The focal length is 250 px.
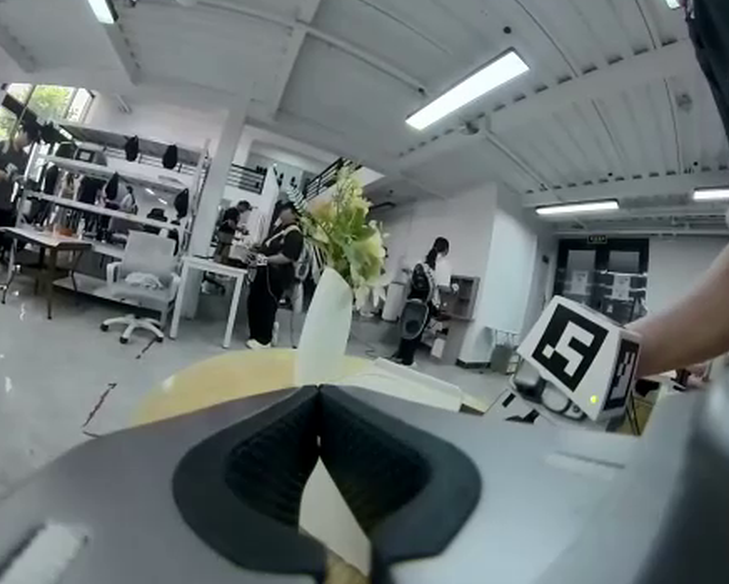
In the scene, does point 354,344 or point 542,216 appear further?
point 542,216

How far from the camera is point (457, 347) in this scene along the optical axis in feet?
12.872

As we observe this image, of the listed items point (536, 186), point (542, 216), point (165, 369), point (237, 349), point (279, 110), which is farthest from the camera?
point (542, 216)

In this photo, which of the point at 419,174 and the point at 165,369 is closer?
the point at 165,369

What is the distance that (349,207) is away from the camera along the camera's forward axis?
0.340 m

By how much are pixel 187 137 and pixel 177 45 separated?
3789 mm

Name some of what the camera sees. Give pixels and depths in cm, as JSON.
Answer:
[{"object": "white vase", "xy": [322, 334], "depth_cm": 37.6}]

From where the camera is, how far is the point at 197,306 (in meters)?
2.897

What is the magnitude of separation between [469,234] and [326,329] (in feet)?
13.919

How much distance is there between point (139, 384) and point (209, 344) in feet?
3.299

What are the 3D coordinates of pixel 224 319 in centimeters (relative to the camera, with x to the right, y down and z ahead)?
(-189.4, 41.6, 310.7)

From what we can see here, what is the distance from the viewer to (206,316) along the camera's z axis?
9.637 feet

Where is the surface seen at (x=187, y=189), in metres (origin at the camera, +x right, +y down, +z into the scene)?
(-1.765, -1.024, 2.010)

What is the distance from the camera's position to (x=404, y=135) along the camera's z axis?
3124 mm

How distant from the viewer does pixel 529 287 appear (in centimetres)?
449.1

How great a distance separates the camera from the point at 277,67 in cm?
199.0

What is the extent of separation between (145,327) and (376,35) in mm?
3297

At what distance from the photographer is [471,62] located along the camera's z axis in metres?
1.674
